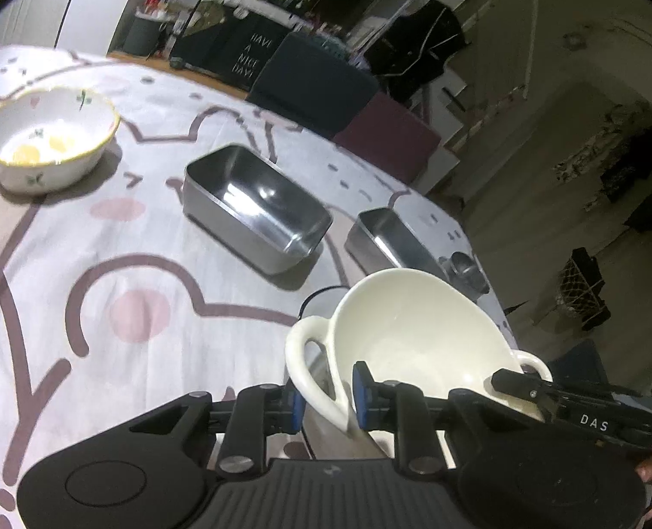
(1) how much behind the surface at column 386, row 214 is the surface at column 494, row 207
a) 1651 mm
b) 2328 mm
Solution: b) 2328 mm
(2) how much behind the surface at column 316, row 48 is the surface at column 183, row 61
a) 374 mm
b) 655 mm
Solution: b) 655 mm
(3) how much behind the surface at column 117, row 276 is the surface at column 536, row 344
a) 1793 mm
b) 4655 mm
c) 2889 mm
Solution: a) 1793 mm
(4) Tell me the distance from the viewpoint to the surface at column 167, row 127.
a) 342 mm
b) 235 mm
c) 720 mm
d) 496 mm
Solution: a) 342 mm
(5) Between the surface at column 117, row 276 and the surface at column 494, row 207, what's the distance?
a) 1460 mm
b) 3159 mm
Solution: b) 3159 mm
